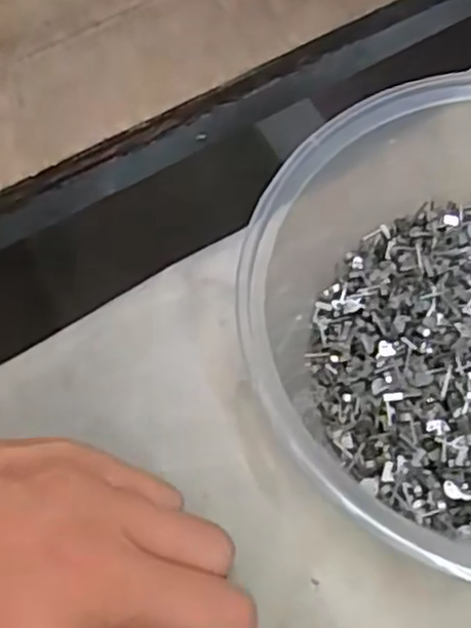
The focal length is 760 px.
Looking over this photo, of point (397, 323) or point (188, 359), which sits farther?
point (188, 359)

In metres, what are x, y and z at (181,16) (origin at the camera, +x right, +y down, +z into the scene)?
(-0.021, -0.117, 0.293)

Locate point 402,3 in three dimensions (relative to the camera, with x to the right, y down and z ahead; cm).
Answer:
(6.6, -12.2, 29.1)

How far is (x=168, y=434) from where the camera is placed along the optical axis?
0.259m

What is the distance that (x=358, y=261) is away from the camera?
0.253 metres

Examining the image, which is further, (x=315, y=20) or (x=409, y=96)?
(x=315, y=20)

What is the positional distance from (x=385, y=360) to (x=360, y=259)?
0.037m

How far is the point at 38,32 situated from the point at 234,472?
0.183 metres

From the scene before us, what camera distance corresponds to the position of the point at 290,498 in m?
0.245

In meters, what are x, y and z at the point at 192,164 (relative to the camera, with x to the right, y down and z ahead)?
(-0.020, -0.069, 0.350)

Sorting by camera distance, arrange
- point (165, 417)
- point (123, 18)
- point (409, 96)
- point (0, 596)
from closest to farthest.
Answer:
point (0, 596) → point (409, 96) → point (165, 417) → point (123, 18)

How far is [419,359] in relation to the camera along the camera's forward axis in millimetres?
231

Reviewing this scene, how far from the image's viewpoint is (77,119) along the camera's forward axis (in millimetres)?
276

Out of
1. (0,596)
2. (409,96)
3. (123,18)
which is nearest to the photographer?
(0,596)

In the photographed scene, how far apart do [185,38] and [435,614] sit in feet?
0.711

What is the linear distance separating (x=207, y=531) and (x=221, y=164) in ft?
0.650

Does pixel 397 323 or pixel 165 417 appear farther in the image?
pixel 165 417

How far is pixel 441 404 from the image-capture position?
0.226m

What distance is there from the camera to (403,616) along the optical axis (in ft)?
0.756

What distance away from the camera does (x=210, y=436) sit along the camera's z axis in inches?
10.16

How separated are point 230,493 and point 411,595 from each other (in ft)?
0.205

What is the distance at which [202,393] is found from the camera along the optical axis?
264 mm

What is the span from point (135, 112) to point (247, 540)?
0.501 ft
